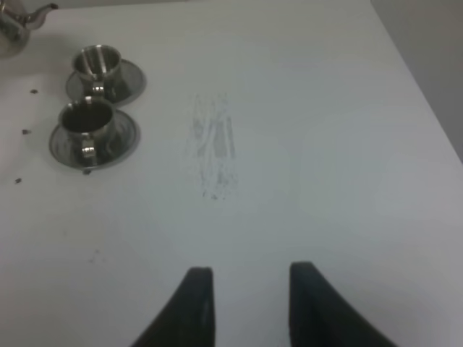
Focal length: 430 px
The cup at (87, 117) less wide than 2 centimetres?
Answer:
No
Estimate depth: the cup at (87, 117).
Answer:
47.0 centimetres.
